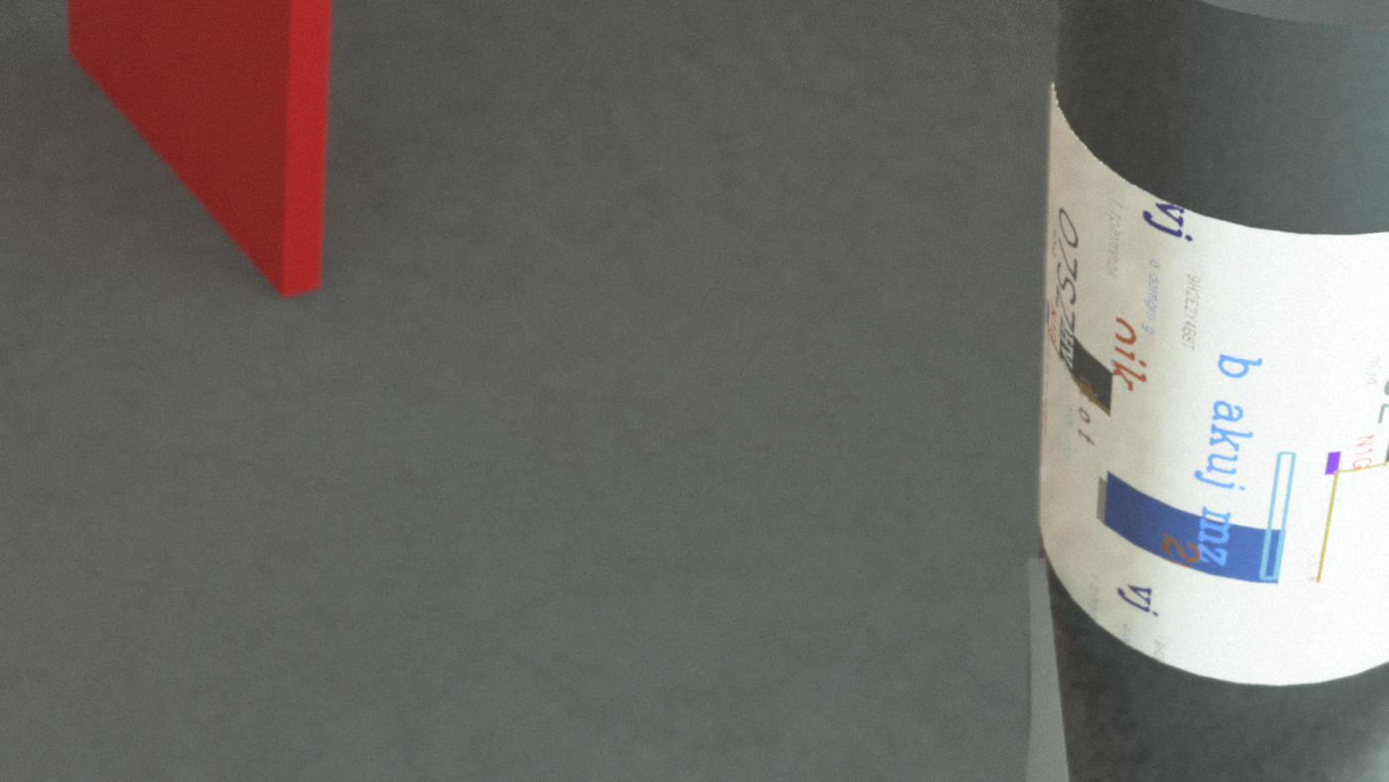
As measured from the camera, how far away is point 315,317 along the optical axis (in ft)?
6.378

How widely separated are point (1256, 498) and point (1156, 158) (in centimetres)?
7.4

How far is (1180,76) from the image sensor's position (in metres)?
0.325

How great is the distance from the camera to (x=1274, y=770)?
1.421 ft

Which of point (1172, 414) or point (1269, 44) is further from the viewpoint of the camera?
point (1172, 414)

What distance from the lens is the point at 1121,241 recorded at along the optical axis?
0.357m

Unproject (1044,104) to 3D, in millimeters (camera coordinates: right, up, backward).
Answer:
(408, 334, -2463)

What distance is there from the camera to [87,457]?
1.749m

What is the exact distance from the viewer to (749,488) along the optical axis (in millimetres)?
1838

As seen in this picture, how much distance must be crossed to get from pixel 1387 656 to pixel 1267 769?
37 millimetres

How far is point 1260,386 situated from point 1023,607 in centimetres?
142.9

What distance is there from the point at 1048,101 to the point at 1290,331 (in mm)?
2170

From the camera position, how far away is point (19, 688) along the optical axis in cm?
154.2

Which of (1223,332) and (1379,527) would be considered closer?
(1223,332)

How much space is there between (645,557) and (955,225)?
0.652m

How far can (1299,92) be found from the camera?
1.037ft

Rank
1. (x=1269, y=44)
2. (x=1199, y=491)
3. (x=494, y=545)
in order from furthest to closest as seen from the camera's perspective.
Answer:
(x=494, y=545), (x=1199, y=491), (x=1269, y=44)

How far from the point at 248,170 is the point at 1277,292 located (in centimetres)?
168.3

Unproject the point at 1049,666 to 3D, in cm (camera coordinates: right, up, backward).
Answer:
(6.9, -5.3, -40.8)

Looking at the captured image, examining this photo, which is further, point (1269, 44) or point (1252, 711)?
point (1252, 711)

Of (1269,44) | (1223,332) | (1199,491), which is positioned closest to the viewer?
(1269,44)

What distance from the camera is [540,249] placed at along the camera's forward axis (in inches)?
81.96

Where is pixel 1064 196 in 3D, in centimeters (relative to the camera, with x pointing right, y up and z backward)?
(6.5, 3.4, -37.2)
